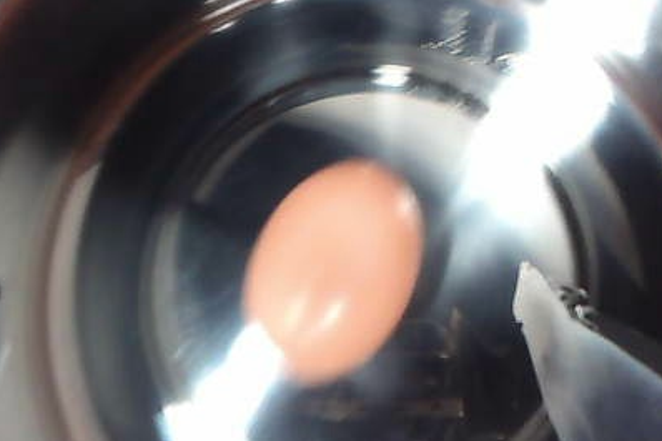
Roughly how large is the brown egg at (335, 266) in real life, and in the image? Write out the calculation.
Physical size ≈ 5.5 cm
Opposite edges: (281, 349), (397, 174)
Apparent size = √((397 − 281)² + (349 − 174)²) = 210 px
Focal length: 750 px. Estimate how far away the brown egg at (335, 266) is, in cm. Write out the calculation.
Distance = focal length × physical size ÷ apparent size = 750 × 5.5 ÷ 210 = 19.6 cm
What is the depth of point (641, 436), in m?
0.100
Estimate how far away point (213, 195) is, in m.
0.263
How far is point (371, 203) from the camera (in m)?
0.191
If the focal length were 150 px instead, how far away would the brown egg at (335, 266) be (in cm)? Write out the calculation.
Distance = focal length × physical size ÷ apparent size = 150 × 5.5 ÷ 210 = 3.9 cm
